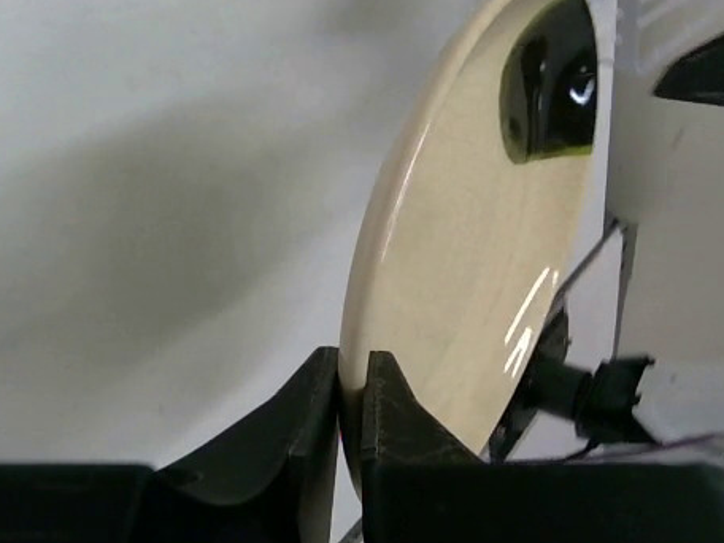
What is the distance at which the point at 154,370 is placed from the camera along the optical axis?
300mm

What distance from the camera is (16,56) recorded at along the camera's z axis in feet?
0.742

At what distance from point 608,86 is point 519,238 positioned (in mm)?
608

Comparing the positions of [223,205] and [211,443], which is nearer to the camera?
[211,443]

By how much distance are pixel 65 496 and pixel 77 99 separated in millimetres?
246

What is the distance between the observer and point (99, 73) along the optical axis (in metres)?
0.251

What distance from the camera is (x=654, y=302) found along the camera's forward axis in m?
0.920

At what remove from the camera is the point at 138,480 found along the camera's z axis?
3.6 centimetres

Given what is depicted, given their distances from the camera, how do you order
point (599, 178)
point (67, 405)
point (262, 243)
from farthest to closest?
point (599, 178), point (262, 243), point (67, 405)

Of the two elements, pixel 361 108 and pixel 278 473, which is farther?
pixel 361 108

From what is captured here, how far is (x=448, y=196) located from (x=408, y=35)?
0.914ft

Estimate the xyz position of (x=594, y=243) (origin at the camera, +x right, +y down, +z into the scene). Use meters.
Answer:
(0.302, -0.036, 0.804)

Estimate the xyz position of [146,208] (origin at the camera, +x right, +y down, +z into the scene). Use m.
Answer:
(-0.095, -0.028, 0.279)

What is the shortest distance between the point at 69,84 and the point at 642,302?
885mm

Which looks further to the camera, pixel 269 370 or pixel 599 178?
pixel 599 178

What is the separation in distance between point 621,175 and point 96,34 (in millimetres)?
779

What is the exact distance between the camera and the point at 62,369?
0.862 ft

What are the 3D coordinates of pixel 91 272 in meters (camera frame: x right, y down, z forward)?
(-0.114, 0.001, 0.264)

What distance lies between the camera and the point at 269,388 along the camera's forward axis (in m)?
0.366

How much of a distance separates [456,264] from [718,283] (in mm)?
816

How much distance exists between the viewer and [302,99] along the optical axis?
341mm

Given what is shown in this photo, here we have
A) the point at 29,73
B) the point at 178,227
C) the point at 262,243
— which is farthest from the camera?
the point at 262,243

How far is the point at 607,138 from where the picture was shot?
75.3 centimetres
